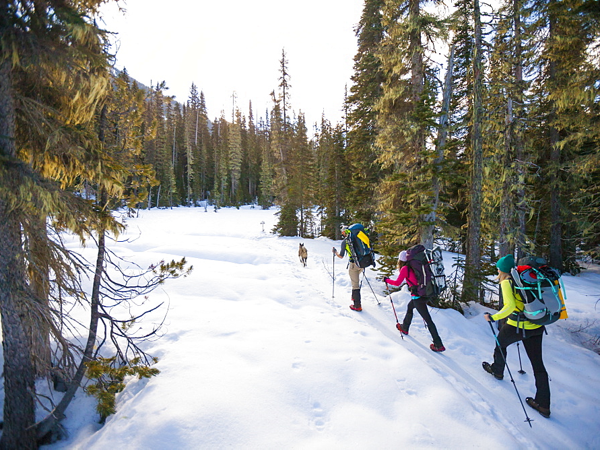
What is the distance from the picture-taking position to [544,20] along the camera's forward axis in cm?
799

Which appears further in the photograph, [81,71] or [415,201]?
[415,201]

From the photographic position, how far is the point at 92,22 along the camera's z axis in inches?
150

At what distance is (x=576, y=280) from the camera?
516 inches

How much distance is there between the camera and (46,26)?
11.6ft

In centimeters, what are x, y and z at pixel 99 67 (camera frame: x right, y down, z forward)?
(-295, -234, 397)

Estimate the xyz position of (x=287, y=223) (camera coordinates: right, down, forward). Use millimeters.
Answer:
(-1036, -153, 24855)

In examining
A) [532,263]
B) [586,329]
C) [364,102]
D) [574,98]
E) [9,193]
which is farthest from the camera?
[364,102]

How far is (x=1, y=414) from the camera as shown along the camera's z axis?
16.2 ft

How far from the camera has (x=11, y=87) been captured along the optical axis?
368 cm

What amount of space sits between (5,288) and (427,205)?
9147mm

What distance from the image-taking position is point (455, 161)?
7719 millimetres

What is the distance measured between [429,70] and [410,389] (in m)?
9.70

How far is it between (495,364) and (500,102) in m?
9.36

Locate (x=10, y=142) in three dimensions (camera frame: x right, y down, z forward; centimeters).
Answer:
(-393, -112, 373)

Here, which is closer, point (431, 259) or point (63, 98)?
point (63, 98)

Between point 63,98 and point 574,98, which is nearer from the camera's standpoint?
point 63,98

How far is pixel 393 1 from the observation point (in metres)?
8.37

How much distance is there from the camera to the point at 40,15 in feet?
11.4

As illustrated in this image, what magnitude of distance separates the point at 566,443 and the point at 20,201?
8421mm

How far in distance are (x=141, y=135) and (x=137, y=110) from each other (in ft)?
1.39

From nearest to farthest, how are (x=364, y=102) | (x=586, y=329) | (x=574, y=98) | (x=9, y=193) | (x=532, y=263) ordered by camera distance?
1. (x=9, y=193)
2. (x=532, y=263)
3. (x=574, y=98)
4. (x=586, y=329)
5. (x=364, y=102)

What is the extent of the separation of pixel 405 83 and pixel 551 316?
8.35m
